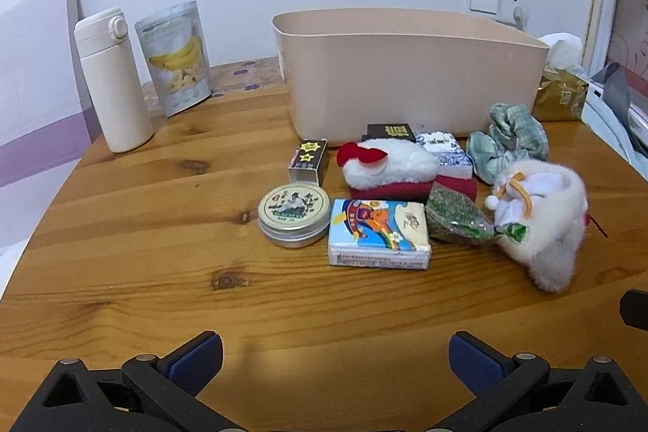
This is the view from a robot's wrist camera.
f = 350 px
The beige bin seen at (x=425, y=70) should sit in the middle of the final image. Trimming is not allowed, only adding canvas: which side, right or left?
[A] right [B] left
A
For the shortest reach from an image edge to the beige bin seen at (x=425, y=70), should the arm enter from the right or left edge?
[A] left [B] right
B
